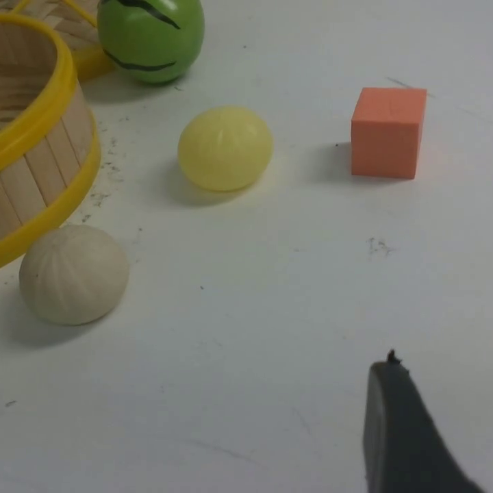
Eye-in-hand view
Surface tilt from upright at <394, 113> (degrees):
88
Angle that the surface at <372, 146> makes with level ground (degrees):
88
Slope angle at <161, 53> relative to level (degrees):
77
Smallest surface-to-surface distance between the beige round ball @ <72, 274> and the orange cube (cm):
14
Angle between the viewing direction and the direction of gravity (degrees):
46
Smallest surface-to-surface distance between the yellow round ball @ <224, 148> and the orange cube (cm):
4
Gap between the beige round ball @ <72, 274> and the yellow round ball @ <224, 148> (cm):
7
